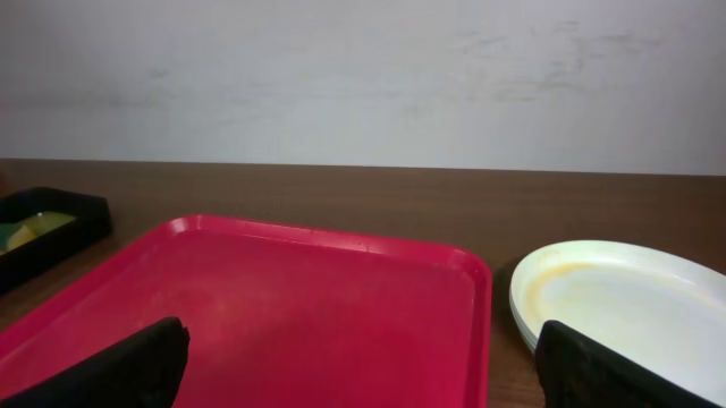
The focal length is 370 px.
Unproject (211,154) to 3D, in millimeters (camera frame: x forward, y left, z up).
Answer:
(728, 294, 95)

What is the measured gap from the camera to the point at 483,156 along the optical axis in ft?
1.963

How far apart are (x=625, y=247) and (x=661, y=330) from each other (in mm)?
94

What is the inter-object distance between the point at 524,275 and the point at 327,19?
1.489 feet

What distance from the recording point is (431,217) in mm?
488

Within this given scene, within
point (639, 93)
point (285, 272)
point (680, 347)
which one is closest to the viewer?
point (680, 347)

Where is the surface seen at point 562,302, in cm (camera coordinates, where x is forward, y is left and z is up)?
(32.7, -18.1, -8.9)

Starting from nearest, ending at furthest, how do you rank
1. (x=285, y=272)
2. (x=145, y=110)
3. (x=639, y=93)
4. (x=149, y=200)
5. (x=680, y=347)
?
(x=680, y=347)
(x=285, y=272)
(x=639, y=93)
(x=149, y=200)
(x=145, y=110)

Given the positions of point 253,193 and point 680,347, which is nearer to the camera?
point 680,347

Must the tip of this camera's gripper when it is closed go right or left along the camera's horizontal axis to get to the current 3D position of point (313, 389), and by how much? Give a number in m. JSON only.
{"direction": "left", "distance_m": 0.034}

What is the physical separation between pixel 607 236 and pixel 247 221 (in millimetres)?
435

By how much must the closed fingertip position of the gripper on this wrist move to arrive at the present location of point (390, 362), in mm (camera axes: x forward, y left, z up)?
(195, -25, -91)

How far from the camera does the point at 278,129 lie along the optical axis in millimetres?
664

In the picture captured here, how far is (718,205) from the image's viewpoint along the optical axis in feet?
1.502

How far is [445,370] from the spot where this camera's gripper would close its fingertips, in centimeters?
21.7

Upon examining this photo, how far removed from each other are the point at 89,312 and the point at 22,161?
0.733 m

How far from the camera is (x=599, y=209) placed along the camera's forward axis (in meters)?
0.471

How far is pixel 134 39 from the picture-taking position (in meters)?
0.647

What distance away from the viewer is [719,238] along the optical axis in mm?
401

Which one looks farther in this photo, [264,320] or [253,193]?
[253,193]

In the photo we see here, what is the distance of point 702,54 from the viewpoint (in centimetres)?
46.3

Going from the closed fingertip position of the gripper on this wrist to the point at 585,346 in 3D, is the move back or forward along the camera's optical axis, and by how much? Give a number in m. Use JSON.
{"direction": "back", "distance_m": 0.019}

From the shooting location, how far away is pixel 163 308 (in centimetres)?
36.3

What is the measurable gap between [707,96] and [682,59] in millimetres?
64

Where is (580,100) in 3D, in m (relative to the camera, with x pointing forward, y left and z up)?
(0.524, -0.316, 0.147)

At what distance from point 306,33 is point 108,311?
458mm

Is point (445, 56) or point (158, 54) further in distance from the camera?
point (158, 54)
